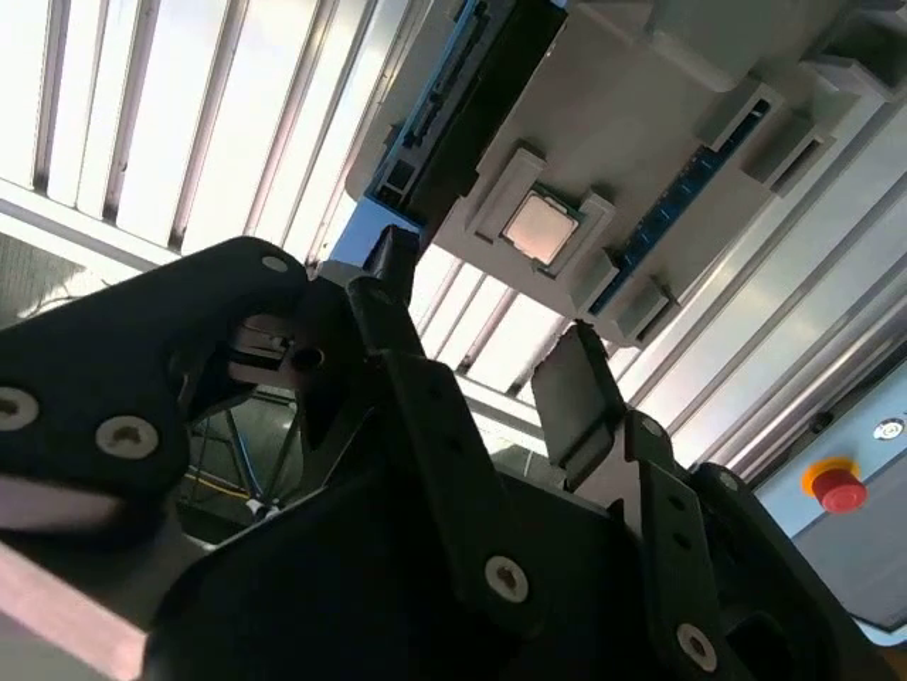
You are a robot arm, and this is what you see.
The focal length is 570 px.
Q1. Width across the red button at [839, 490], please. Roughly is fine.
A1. roughly 3 cm

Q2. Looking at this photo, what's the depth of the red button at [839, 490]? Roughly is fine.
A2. Maybe 36 cm.

